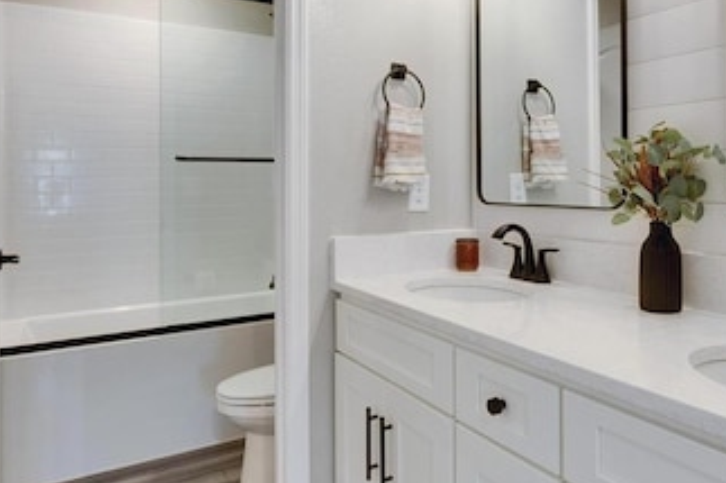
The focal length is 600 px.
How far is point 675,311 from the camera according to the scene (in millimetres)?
1335

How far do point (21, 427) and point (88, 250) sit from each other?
0.95 m

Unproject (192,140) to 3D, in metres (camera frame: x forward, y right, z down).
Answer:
(3.44, -0.93, -0.59)

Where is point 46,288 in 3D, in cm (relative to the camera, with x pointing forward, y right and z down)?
(319, -153, 21)

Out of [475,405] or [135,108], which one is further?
[135,108]

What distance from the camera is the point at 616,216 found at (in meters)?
1.34

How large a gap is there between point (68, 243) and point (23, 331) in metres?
0.45

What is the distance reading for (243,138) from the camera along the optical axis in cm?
353

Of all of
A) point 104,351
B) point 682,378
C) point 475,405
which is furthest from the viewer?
point 104,351

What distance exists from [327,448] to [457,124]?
3.73ft

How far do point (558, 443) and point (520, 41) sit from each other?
4.33 ft

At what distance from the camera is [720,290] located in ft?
4.30

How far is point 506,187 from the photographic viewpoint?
196 cm

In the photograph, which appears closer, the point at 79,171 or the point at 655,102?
the point at 655,102

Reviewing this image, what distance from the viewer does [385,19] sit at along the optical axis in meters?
1.88

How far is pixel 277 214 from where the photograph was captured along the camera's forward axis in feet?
6.09

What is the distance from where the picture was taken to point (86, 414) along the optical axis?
2721mm

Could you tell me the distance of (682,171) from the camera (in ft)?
4.27

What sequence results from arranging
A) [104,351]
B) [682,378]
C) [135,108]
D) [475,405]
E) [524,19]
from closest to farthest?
[682,378]
[475,405]
[524,19]
[104,351]
[135,108]

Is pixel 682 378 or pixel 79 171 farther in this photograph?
pixel 79 171

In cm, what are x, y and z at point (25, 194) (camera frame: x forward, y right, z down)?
(310, -161, -25)

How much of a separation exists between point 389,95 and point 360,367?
857 mm

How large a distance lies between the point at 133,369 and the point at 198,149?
126cm
